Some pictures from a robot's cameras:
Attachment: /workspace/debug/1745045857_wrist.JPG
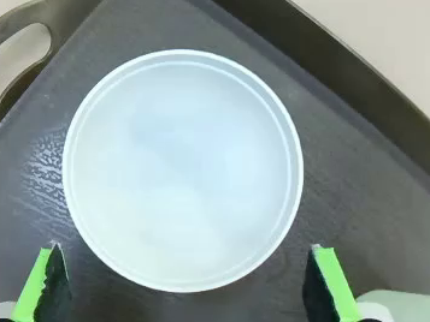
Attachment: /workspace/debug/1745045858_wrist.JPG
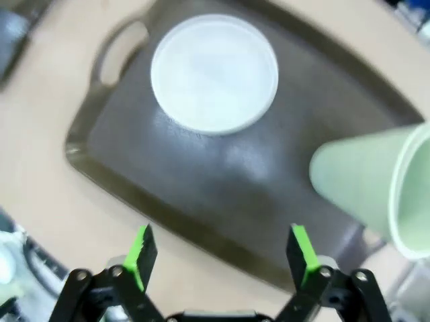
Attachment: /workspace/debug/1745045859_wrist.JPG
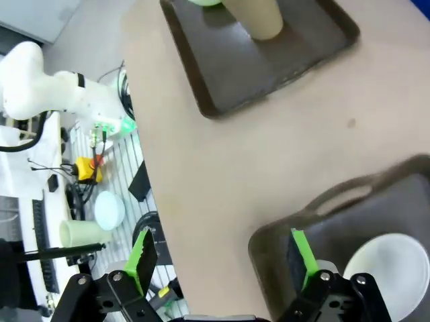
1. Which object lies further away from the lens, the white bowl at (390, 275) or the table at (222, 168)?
the table
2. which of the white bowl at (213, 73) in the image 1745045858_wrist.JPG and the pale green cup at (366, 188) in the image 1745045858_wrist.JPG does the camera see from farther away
the white bowl
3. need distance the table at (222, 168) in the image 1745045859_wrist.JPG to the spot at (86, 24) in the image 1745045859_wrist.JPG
330.6 centimeters
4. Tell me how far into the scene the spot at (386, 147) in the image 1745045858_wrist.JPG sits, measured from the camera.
12.3 centimeters
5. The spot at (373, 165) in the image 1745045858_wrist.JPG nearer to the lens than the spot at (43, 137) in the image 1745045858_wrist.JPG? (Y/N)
Y
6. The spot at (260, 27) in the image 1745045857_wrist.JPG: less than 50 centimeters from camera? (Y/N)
Y
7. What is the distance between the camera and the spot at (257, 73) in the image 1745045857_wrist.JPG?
26.9 centimeters
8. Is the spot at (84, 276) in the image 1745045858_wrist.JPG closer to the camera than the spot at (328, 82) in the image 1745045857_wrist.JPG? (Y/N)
Y
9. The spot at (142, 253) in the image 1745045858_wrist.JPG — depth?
11.4 centimeters
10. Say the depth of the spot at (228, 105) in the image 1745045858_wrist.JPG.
25.2 centimeters
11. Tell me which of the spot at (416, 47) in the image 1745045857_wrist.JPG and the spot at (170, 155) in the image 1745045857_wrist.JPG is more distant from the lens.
the spot at (416, 47) in the image 1745045857_wrist.JPG
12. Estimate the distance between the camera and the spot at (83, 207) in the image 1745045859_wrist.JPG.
72.7 centimeters
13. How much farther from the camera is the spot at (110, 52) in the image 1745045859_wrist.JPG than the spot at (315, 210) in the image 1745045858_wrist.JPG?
177.6 centimeters
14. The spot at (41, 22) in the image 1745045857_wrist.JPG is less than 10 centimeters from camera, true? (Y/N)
N
